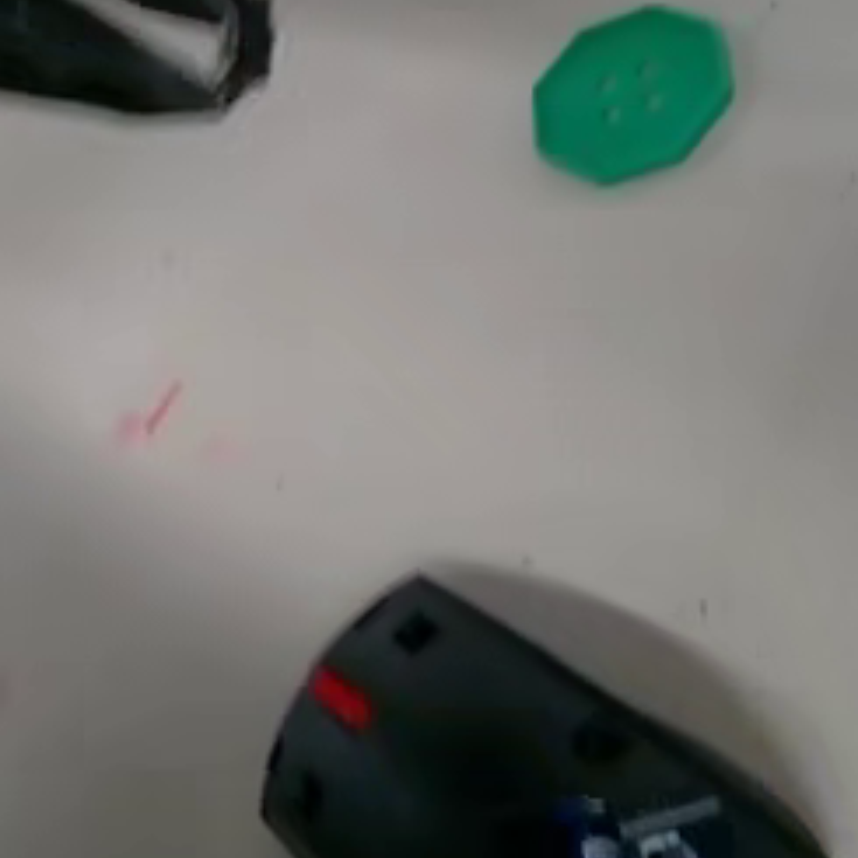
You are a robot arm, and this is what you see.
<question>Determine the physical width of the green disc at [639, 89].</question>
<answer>Measured across, the green disc at [639, 89] comes to 4.3 cm.</answer>
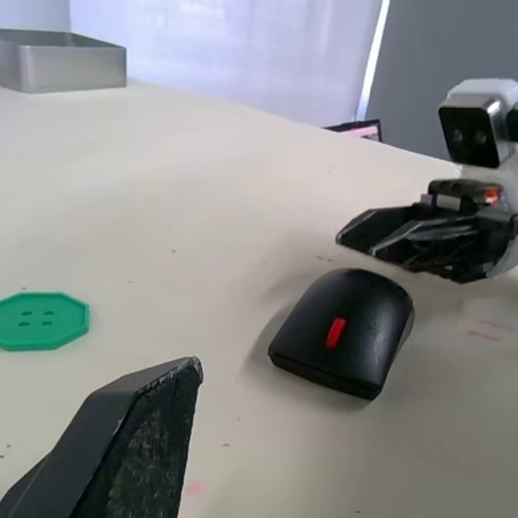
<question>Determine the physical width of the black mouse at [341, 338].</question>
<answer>Measured across, the black mouse at [341, 338] comes to 5.6 cm.</answer>
